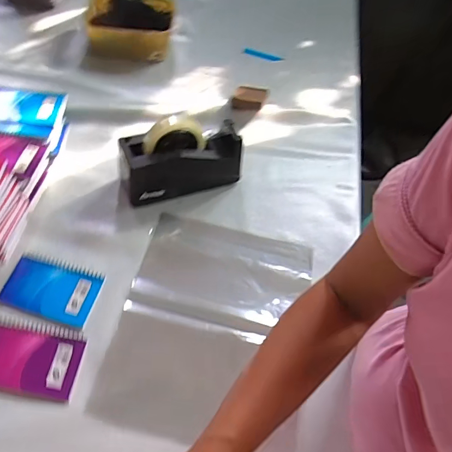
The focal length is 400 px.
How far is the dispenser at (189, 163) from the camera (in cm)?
64.8
